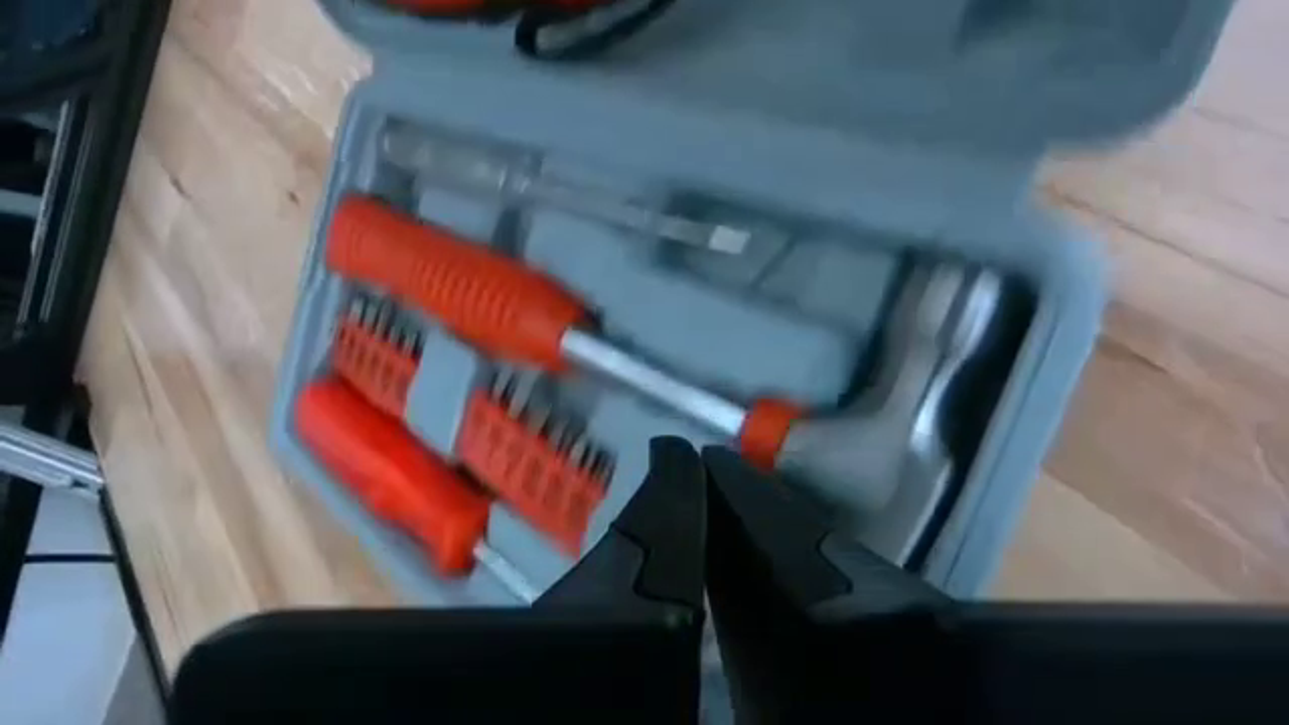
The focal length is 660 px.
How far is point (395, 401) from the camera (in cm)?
17.6
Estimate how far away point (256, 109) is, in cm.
30.3
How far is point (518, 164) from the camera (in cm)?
15.6
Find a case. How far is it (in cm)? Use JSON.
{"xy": [889, 182], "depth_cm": 10.4}
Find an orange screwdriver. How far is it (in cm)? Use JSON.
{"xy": [409, 486], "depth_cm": 16.3}
